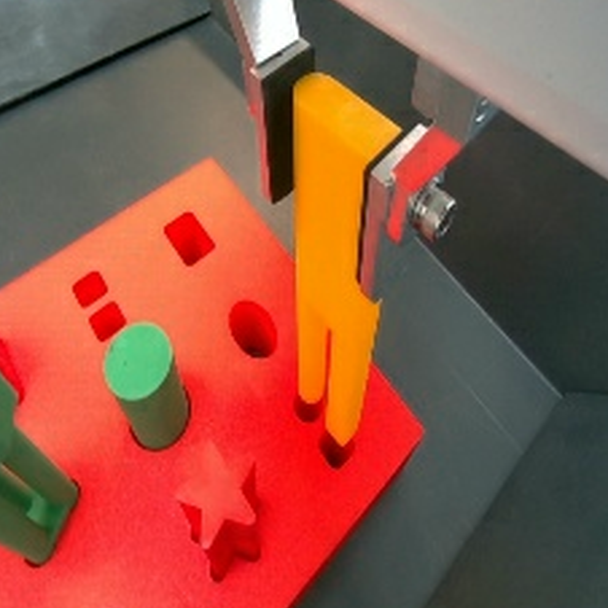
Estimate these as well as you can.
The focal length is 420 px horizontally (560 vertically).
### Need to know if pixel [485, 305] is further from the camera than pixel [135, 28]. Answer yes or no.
no

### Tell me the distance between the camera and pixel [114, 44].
465 mm

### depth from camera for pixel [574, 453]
277 mm

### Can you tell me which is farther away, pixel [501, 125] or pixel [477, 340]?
pixel [477, 340]

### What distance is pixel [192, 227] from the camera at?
324 mm

